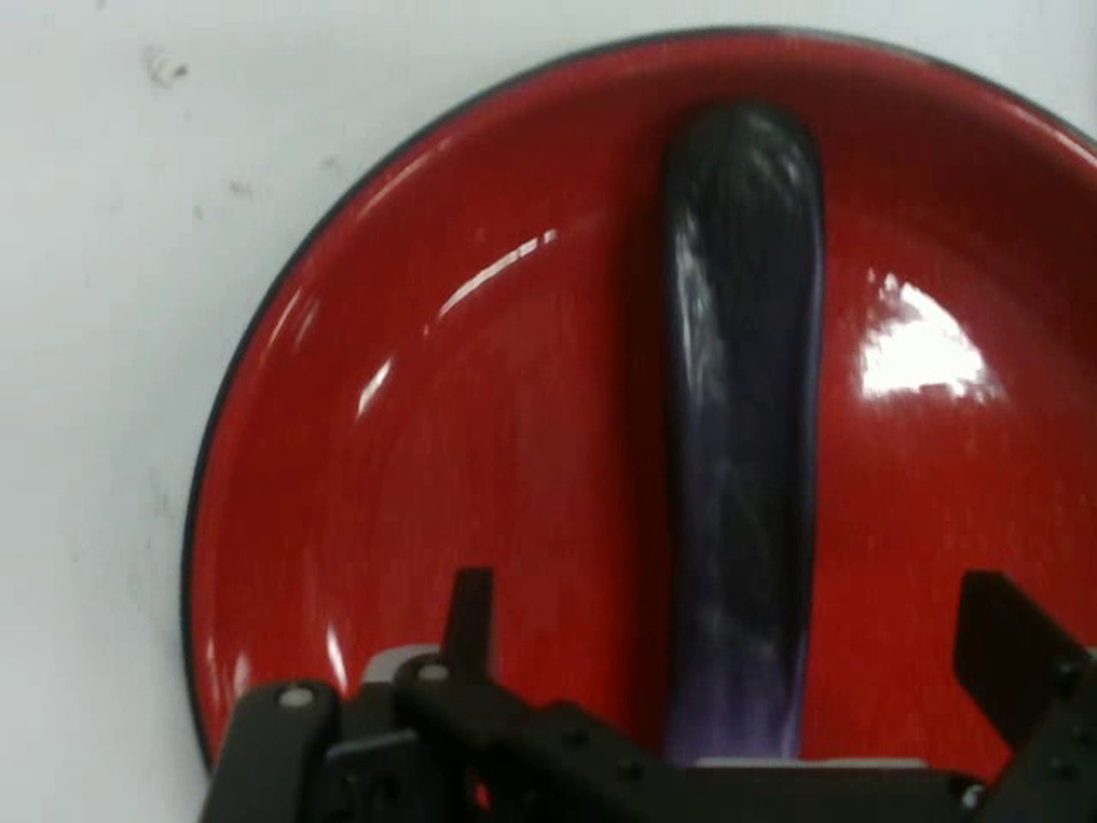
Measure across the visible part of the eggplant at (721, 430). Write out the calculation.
True span ≈ 3.4 cm
Endpoints: (668, 431), (814, 430)
Span in pixels = √((814 - 668)² + (431 - 430)²) = 146 px
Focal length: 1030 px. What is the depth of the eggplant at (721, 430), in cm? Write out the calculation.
Depth = focal length × true span / span in pixels = 1030 × 3.4 / 146 = 24.0 cm
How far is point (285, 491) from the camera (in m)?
0.253
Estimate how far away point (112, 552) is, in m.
0.272
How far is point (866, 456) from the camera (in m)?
0.255
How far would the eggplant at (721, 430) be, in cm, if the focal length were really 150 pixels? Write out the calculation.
Depth = focal length × true span / span in pixels = 150 × 3.4 / 146 = 3.5 cm
